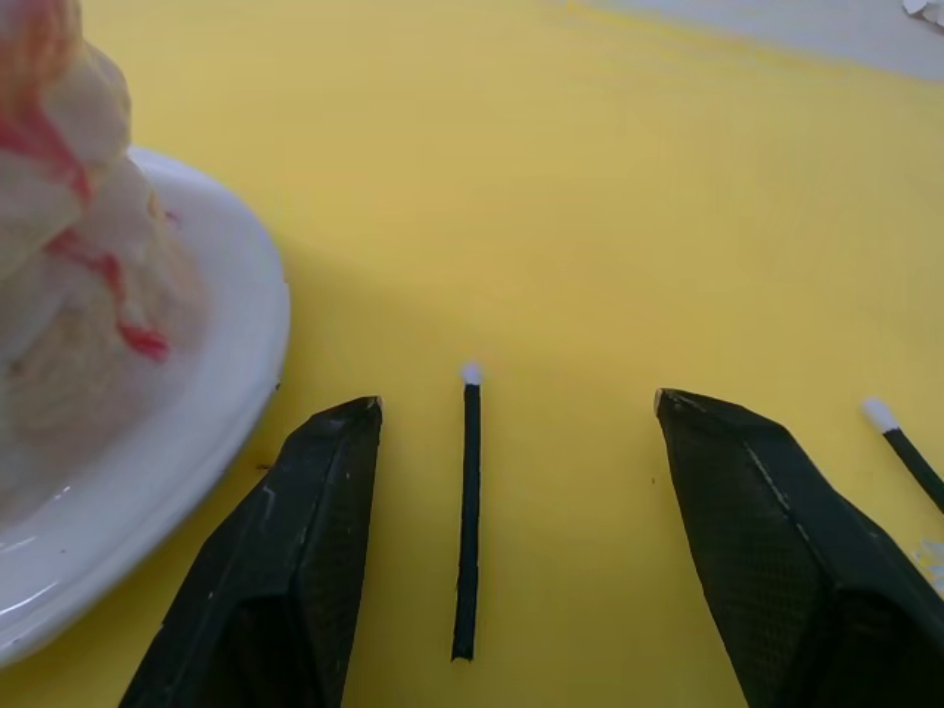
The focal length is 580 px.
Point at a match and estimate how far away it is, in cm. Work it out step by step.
Position in the image: (468, 509)
Opposite edges: (463, 659), (476, 364)
Apparent size = √((476 - 463)² + (659 - 364)²) = 295 px
True size ≈ 5.2 cm
Depth = focal length × true size / apparent size = 580 × 5.2 / 295 = 10.2 cm
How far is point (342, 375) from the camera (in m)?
0.111
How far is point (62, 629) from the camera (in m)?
0.076
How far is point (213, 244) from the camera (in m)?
0.114
